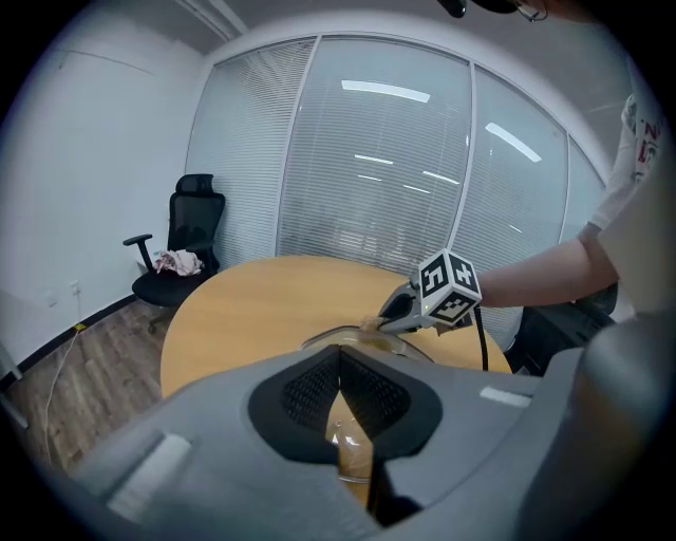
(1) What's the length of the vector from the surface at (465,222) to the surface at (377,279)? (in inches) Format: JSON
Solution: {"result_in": 26.4}
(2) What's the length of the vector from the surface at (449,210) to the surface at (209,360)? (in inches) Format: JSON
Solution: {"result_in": 46.3}
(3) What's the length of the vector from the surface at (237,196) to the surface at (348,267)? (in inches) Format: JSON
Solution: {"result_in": 39.2}
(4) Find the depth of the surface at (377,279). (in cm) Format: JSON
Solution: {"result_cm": 75.8}
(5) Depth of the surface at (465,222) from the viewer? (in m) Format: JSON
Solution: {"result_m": 0.798}
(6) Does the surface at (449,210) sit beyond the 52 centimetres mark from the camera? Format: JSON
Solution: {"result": true}
